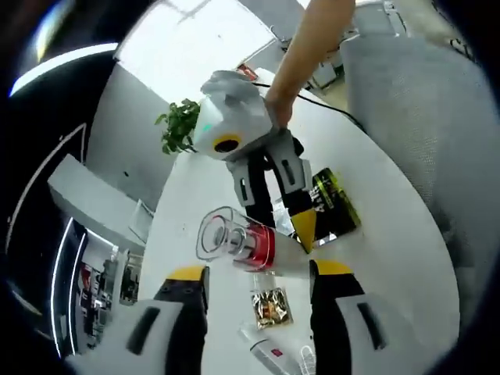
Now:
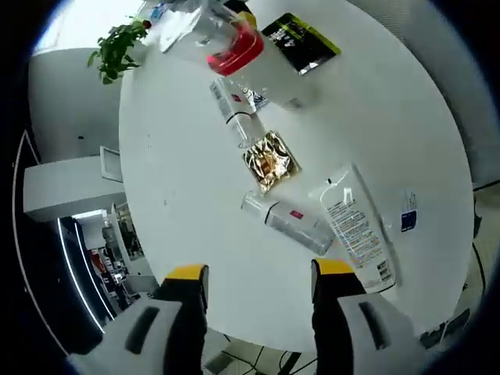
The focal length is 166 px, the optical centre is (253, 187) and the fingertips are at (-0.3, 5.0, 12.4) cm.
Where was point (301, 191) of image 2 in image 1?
[287, 338]
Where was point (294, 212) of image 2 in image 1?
[275, 351]
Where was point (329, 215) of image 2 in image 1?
[302, 360]
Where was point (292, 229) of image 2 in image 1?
[268, 361]
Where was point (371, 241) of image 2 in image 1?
out of view
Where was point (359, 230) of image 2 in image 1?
out of view
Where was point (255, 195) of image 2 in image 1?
[251, 328]
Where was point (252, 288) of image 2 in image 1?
out of view
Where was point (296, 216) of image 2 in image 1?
[275, 354]
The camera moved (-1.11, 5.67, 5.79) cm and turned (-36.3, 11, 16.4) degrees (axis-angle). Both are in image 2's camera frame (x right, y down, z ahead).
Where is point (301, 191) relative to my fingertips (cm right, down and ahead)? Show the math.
Match in image 1: (287, 338)
Lens distortion: too large to triangulate
Estimated depth ≈ 19.8 cm
Right of the camera = (x - centre x) × depth / focal length = (301 - 253) × 19.8 / 166 = 5.7 cm
Down from the camera = (y - centre y) × depth / focal length = (191 - 187) × 19.8 / 166 = 0.5 cm
Offset = (right, down, depth) - fingertips = (5.7, 0.5, 19.8) - (-0.3, 5.0, 12.4) = (6.0, -4.5, 7.4) cm
Between the fingers? no
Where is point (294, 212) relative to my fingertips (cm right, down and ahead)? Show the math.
Match in image 1: (275, 351)
Lens distortion: too large to triangulate
Estimated depth ≈ 19.3 cm
Right of the camera ≈ 4.9 cm
Down from the camera ≈ 3.0 cm
Offset = (right, down, depth) - fingertips = (4.9, 3.0, 19.3) - (-0.3, 5.0, 12.4) = (5.2, -2.0, 6.9) cm
Between the fingers? no
